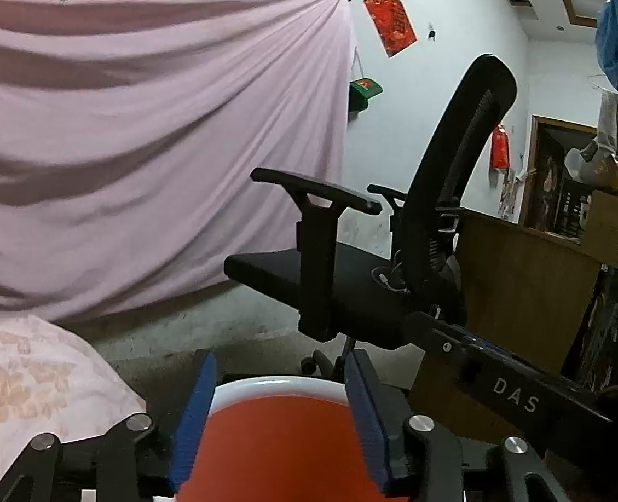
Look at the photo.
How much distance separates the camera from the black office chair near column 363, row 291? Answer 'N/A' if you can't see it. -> approx. 66.5 centimeters
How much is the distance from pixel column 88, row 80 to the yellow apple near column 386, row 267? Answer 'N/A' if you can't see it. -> N/A
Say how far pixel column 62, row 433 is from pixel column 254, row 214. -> approx. 99.2 centimeters
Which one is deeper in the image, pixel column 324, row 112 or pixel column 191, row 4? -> pixel column 324, row 112
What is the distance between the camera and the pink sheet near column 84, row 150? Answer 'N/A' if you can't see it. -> approx. 71.5 centimeters
